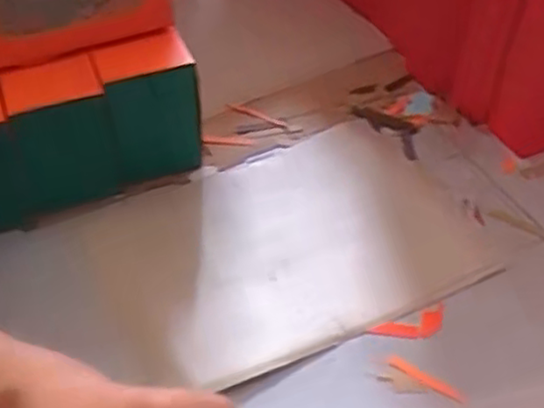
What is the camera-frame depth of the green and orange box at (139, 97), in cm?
126.4
